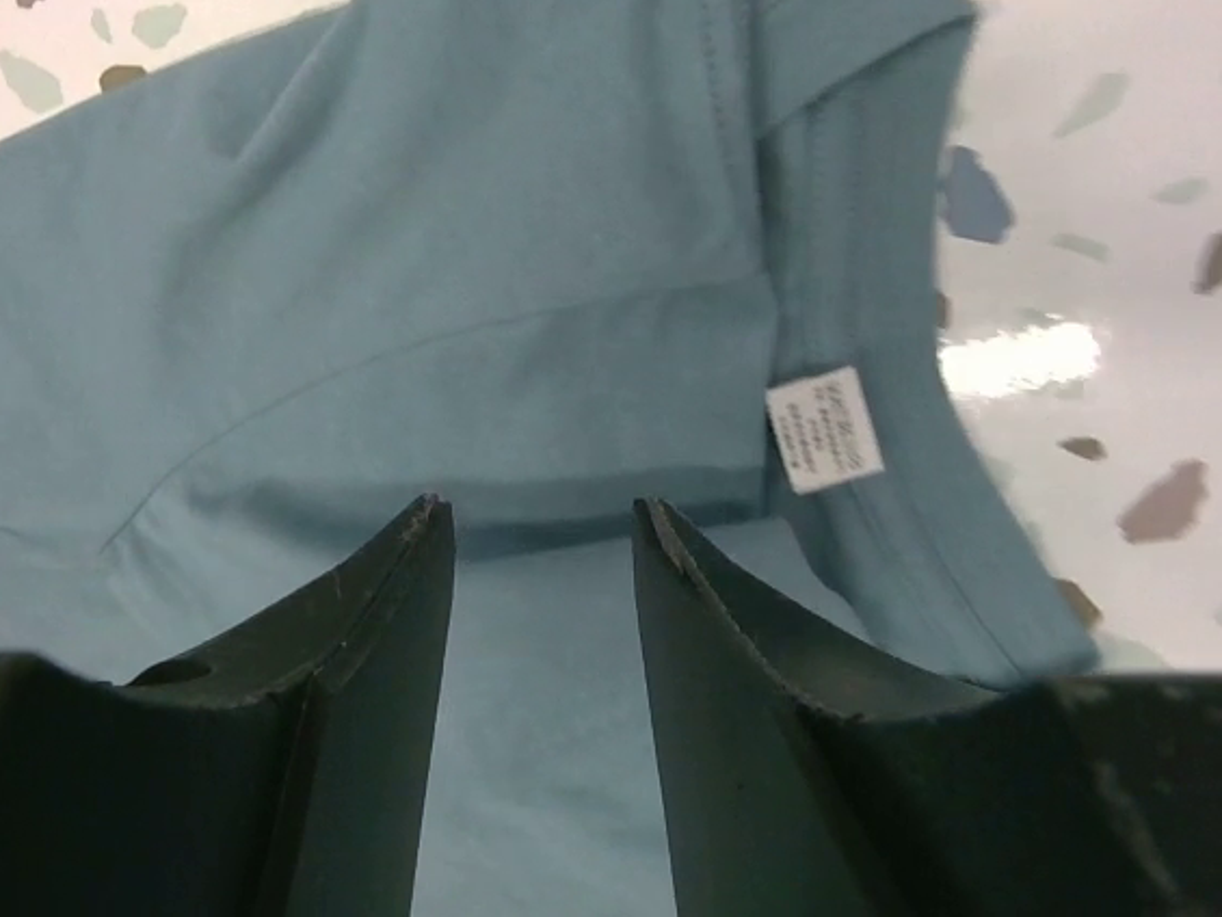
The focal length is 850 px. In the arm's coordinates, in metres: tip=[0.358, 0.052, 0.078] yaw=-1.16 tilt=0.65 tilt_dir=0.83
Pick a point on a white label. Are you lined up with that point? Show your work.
White label: pixel (822, 431)
Where the gripper would land, going straight down: (625, 404)
Gap right in the picture ≈ 0.048 m
Gap up in the picture ≈ 0.000 m
Picture right, in the arm's axes = (cos(yaw), sin(yaw)) = (cos(-1.16), sin(-1.16)) = (0.399, -0.917)
Picture up, in the arm's axes = (-sin(yaw), cos(yaw)) = (0.917, 0.399)
Move = gap right * picture right + gap up * picture up = 0.048 * (0.399, -0.917) + 0.000 * (0.917, 0.399) = (0.019, -0.044) m
New position = tip + move = (0.358, 0.052) + (0.019, -0.044) = (0.377, 0.008) m
Distance to move = sqrt(0.019^2 + (-0.044)^2) = 0.048 m
Lined up (within 0.02 m)? 0.048 >= 0.02, so no
